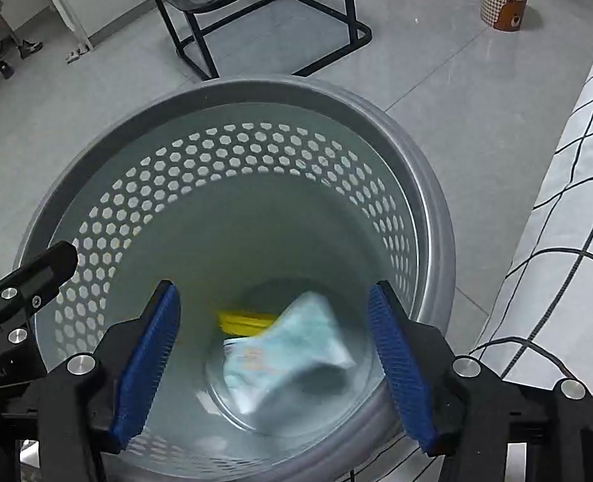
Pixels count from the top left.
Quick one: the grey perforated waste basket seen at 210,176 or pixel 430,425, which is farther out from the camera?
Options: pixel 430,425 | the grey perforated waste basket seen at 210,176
the grey perforated waste basket seen at 210,176
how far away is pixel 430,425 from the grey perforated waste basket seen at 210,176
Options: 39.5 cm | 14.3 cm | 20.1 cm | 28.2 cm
28.2 cm
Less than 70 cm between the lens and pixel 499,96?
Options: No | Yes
No
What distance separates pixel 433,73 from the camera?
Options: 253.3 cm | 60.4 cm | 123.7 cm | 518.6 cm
123.7 cm
